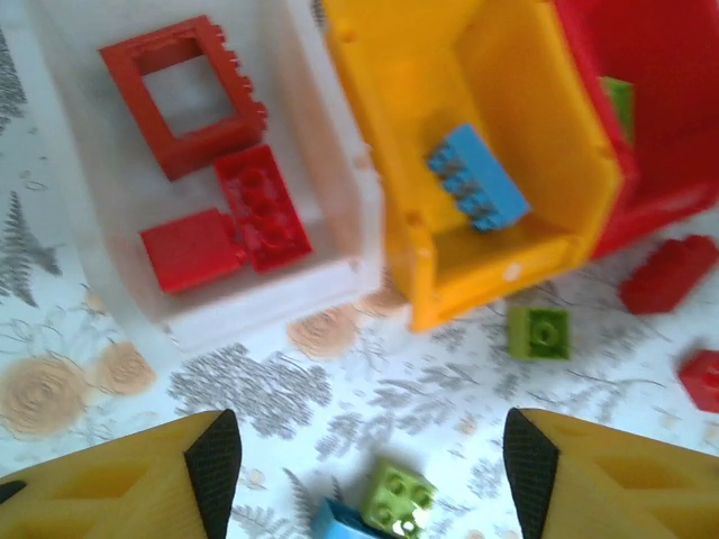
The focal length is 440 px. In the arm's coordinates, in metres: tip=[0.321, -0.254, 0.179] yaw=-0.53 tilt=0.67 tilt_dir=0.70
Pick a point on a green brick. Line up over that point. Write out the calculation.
Green brick: at (400, 496)
Going straight down, the gripper lands at: (296, 379)
Gap right in the image: about 0.055 m
Gap up in the image: about -0.062 m
Image right, in the arm's axes = (cos(yaw), sin(yaw)) = (cos(-0.53), sin(-0.53)) = (0.863, -0.506)
Image up, in the arm's axes = (-sin(yaw), cos(yaw)) = (0.506, 0.863)
Move = gap right * image right + gap up * image up = 0.055 * (0.863, -0.506) + (-0.062) * (0.506, 0.863) = (0.016, -0.081) m
Target = tip + move = (0.321, -0.254) + (0.016, -0.081) = (0.337, -0.335) m
Length of the move = sqrt(0.016^2 + (-0.081)^2) = 0.083 m
Lined up to begin with (within 0.02 m)? 0.083 >= 0.02, so no
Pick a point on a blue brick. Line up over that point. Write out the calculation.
Blue brick: at (470, 168)
Going straight down, the gripper lands at: (296, 379)
Gap right in the image: about 0.094 m
Gap up in the image: about 0.119 m
Image right, in the arm's axes = (cos(yaw), sin(yaw)) = (cos(-0.53), sin(-0.53)) = (0.863, -0.506)
Image up, in the arm's axes = (-sin(yaw), cos(yaw)) = (0.506, 0.863)
Move = gap right * image right + gap up * image up = 0.094 * (0.863, -0.506) + 0.119 * (0.506, 0.863) = (0.141, 0.055) m
Target = tip + move = (0.321, -0.254) + (0.141, 0.055) = (0.462, -0.199) m
Length of the move = sqrt(0.141^2 + 0.055^2) = 0.151 m
Lined up to begin with (within 0.02 m)? 0.151 >= 0.02, so no
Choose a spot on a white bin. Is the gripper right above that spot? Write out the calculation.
White bin: at (285, 38)
Going straight down, the gripper lands at: (296, 379)
Gap right in the image: about -0.014 m
Gap up in the image: about 0.163 m
Image right, in the arm's axes = (cos(yaw), sin(yaw)) = (cos(-0.53), sin(-0.53)) = (0.863, -0.506)
Image up, in the arm's axes = (-sin(yaw), cos(yaw)) = (0.506, 0.863)
Move = gap right * image right + gap up * image up = -0.014 * (0.863, -0.506) + 0.163 * (0.506, 0.863) = (0.070, 0.148) m
Target = tip + move = (0.321, -0.254) + (0.070, 0.148) = (0.391, -0.106) m
Length of the move = sqrt(0.070^2 + 0.148^2) = 0.164 m
Lined up (within 0.02 m)? 0.164 >= 0.02, so no
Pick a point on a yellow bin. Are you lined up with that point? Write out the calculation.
Yellow bin: at (428, 66)
Going straight down, the gripper lands at: (296, 379)
Gap right in the image: about 0.082 m
Gap up in the image: about 0.200 m
Image right, in the arm's axes = (cos(yaw), sin(yaw)) = (cos(-0.53), sin(-0.53)) = (0.863, -0.506)
Image up, in the arm's axes = (-sin(yaw), cos(yaw)) = (0.506, 0.863)
Move = gap right * image right + gap up * image up = 0.082 * (0.863, -0.506) + 0.200 * (0.506, 0.863) = (0.172, 0.131) m
Target = tip + move = (0.321, -0.254) + (0.172, 0.131) = (0.493, -0.123) m
Length of the move = sqrt(0.172^2 + 0.131^2) = 0.216 m
Lined up (within 0.02 m)? 0.216 >= 0.02, so no
